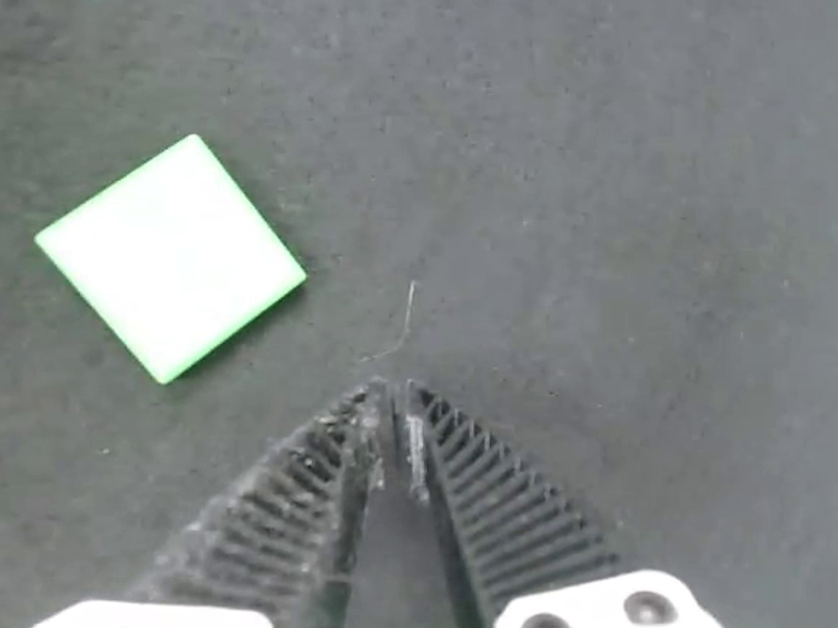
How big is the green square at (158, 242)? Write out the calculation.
True size ≈ 3.8 cm
Edge pixels: (112, 183), (232, 336)
Size in the image = √((232 − 112)² + (336 − 183)²) = 194 px
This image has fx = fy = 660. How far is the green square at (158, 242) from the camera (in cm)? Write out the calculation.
Depth = focal length × true size / size in the image = 660 × 3.8 / 194 = 12.9 cm
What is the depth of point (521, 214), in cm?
16.3
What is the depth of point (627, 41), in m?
0.170
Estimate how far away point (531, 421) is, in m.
0.165
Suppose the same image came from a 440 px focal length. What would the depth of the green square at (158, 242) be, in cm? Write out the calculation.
Depth = focal length × true size / size in the image = 440 × 3.8 / 194 = 8.6 cm
